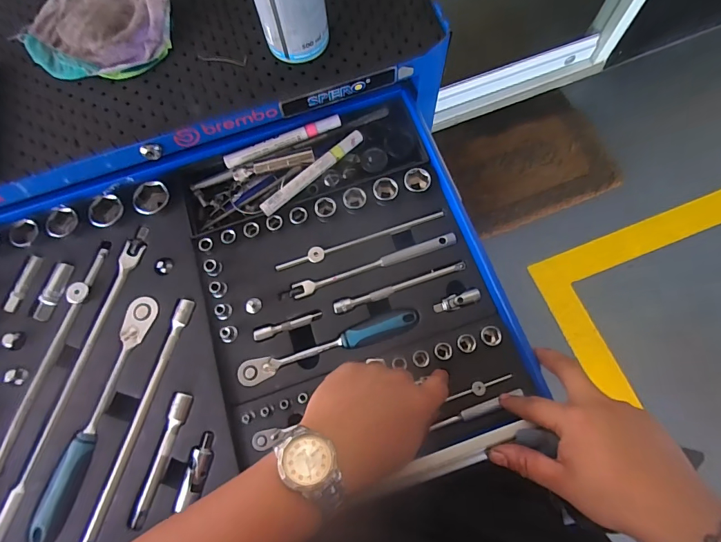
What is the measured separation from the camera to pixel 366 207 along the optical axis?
0.453 meters

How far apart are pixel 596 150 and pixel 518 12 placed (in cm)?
56.4

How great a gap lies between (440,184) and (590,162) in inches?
46.76

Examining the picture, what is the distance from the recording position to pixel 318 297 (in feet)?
1.406

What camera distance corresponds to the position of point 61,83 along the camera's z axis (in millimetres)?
418

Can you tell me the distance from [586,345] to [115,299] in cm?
125.8

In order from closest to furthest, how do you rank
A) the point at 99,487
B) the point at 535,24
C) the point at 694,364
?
the point at 99,487 < the point at 694,364 < the point at 535,24

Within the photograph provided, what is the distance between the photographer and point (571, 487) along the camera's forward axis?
29.4cm

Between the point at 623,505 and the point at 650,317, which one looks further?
the point at 650,317

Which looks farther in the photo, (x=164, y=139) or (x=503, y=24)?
(x=503, y=24)

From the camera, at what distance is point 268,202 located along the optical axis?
1.425 feet

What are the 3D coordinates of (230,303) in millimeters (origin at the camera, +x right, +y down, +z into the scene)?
(-140, 35, 430)

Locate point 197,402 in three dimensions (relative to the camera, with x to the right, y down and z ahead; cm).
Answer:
(-16.2, 13.0, 39.9)

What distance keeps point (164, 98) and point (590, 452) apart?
489 millimetres

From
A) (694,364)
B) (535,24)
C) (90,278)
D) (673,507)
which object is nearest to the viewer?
(673,507)

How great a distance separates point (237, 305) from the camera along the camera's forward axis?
430 millimetres

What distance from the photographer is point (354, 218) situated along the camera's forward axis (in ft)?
1.482

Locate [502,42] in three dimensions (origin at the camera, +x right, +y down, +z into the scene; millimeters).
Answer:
(532, -855, 1502)

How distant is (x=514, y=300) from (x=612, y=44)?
0.963 metres

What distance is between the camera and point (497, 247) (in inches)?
52.50

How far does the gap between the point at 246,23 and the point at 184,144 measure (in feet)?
0.485

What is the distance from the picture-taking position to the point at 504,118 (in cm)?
147.1

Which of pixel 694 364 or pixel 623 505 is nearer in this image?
pixel 623 505
